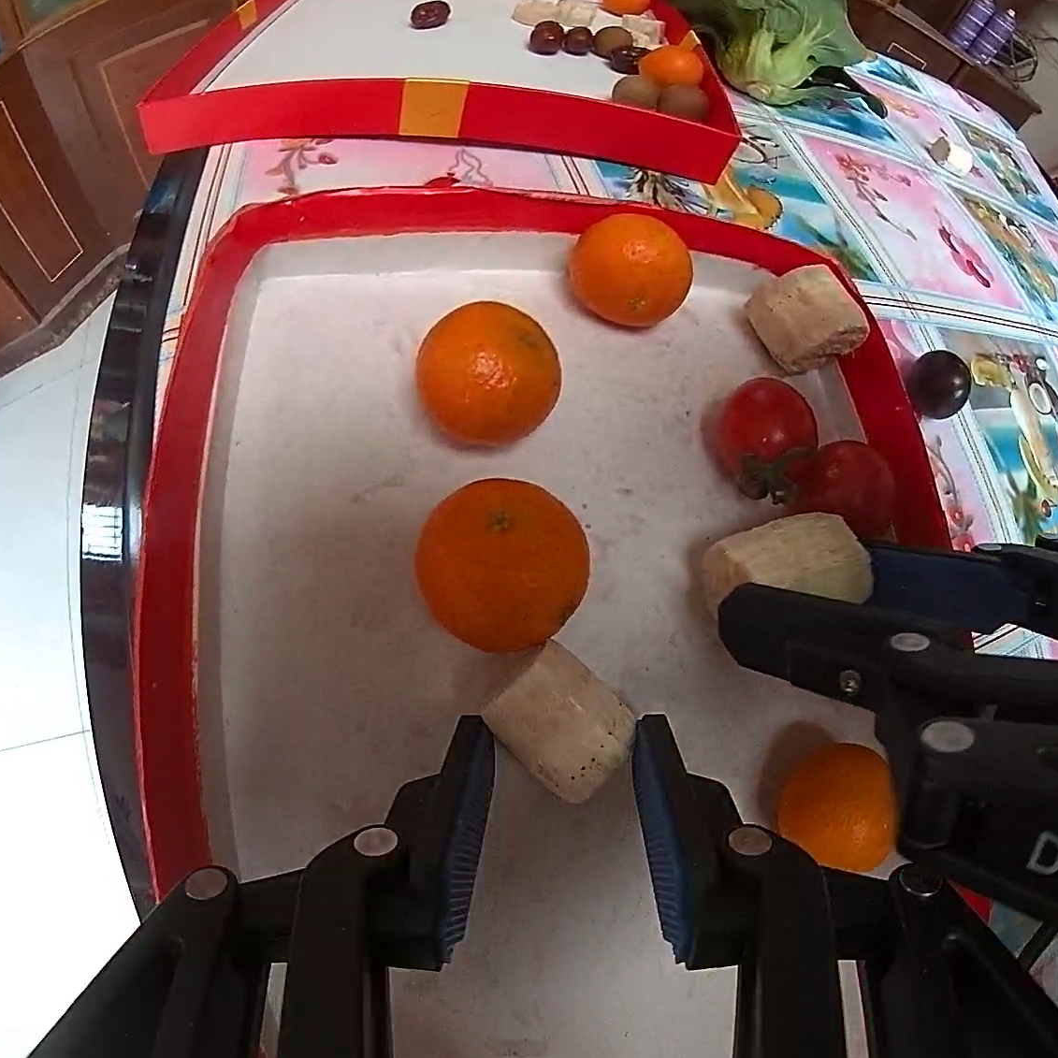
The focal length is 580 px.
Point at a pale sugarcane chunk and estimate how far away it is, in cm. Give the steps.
Location: (559, 737)
Edges: (516, 676), (613, 773)
Apparent size = √((613 − 516)² + (773 − 676)²) = 137 px
True size ≈ 2.7 cm
Depth = focal length × true size ÷ apparent size = 580 × 2.7 ÷ 137 = 11.4 cm
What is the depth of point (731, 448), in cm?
14.4
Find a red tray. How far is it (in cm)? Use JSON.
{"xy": [165, 569], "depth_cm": 10.0}
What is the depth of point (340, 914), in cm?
6.1
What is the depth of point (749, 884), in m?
0.070
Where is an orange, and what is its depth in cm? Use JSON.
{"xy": [501, 564], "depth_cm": 10.9}
